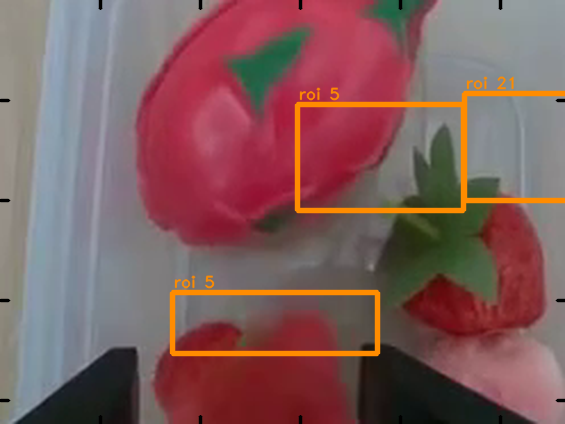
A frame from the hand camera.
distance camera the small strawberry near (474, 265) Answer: about 15.0 centimeters
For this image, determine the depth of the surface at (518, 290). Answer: about 15.5 centimeters
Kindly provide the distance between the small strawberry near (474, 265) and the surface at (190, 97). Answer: about 6.5 centimeters
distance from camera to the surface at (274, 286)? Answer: about 18.1 centimeters
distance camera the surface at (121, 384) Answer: about 8.7 centimeters
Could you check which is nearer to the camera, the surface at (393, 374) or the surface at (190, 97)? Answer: the surface at (393, 374)
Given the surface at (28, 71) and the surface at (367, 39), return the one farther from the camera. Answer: the surface at (28, 71)
